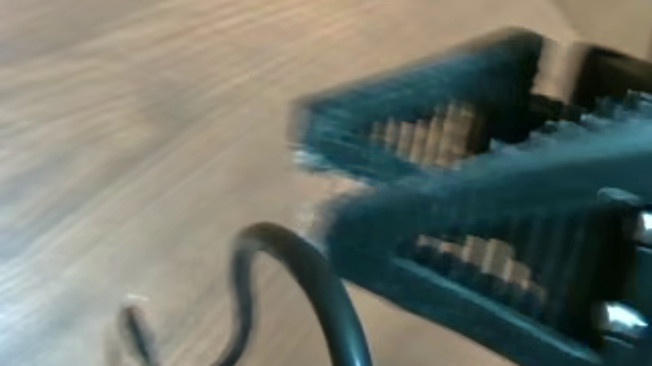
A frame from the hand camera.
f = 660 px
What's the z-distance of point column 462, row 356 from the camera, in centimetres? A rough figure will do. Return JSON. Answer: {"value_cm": 45}
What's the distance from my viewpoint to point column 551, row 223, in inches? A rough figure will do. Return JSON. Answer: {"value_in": 5}
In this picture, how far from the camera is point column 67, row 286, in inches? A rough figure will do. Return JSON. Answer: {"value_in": 13}
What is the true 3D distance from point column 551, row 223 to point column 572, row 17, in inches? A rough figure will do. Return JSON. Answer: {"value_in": 28}
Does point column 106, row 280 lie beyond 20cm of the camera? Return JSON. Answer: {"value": true}
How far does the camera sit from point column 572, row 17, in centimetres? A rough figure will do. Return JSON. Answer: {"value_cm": 76}
